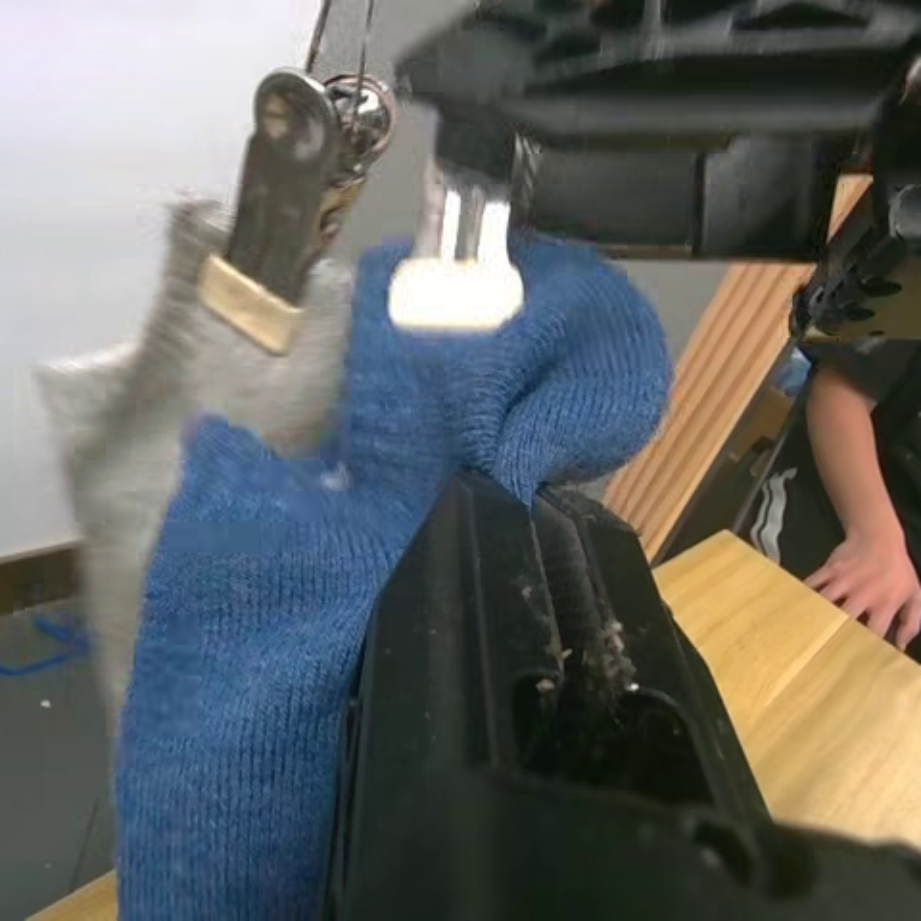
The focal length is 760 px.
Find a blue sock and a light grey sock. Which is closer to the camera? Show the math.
Blue sock: at (279, 551), depth ~ 9.0 cm
Light grey sock: at (121, 403), depth ~ 12.5 cm
Compare the depths: 9.0 < 12.5
Closer to the camera: blue sock
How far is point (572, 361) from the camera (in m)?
0.104
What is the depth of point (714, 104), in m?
0.081
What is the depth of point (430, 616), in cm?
6.8
